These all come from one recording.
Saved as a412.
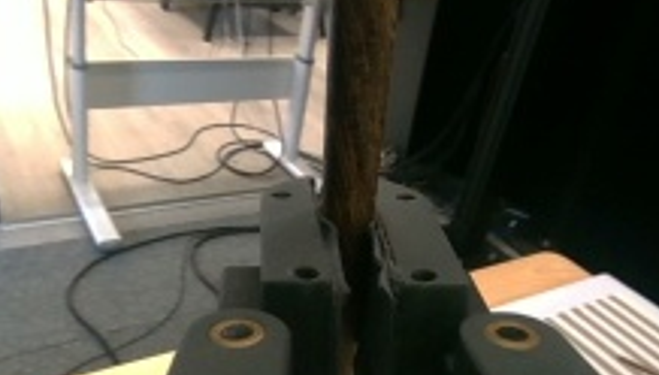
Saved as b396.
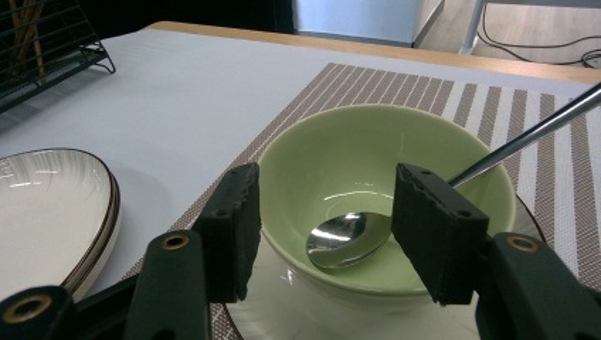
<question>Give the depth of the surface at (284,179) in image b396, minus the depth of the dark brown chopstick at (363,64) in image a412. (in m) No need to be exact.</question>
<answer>0.1</answer>
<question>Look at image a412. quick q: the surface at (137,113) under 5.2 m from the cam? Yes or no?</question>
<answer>yes</answer>
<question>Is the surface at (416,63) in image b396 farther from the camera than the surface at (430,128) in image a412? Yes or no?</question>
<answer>no</answer>
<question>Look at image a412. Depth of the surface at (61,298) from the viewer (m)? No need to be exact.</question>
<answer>1.5</answer>
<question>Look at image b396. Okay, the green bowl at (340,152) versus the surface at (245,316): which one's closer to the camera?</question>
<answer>surface at (245,316)</answer>
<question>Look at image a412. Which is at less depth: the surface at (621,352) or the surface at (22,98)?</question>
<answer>surface at (621,352)</answer>
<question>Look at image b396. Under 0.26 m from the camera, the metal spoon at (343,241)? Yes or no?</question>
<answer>yes</answer>
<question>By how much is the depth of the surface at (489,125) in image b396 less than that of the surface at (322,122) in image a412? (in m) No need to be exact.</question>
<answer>2.6</answer>
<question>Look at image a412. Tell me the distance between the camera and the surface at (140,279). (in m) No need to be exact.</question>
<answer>1.7</answer>
